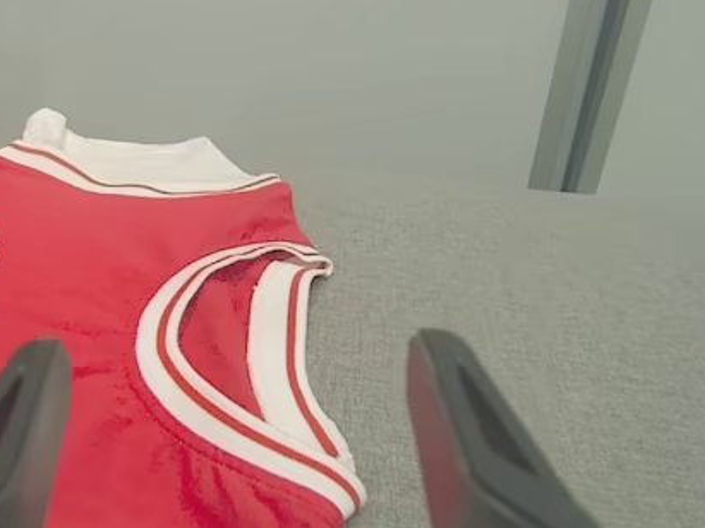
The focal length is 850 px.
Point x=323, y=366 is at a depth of 32.0 centimetres.
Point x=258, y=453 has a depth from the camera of 25.8 centimetres.
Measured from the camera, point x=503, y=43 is 78.3 centimetres away.
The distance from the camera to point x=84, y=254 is 34.6 centimetres.
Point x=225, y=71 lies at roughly 80.3 centimetres from the camera.
